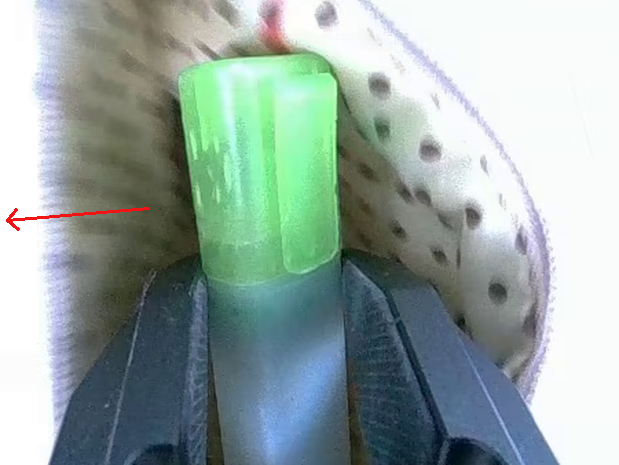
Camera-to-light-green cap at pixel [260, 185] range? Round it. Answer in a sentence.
The camera is separated from the light-green cap at pixel [260, 185] by 8 cm.
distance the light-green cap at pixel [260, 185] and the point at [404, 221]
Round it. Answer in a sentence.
The light-green cap at pixel [260, 185] and the point at [404, 221] sit about 3 cm from each other.
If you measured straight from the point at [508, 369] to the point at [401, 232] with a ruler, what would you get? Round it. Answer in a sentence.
Measured in 3D, the distance from the point at [508, 369] to the point at [401, 232] is 3 cm.
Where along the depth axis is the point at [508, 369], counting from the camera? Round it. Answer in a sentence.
In camera coordinates, the point at [508, 369] has a depth of 9 cm.
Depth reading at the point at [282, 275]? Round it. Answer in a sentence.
By my estimate, the point at [282, 275] is 9 cm from the camera.
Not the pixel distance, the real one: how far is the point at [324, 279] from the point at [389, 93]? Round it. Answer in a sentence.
The distance separating the point at [324, 279] and the point at [389, 93] is roughly 3 cm.
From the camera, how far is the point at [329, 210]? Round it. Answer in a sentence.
The estimated depth of the point at [329, 210] from the camera is 9 cm.
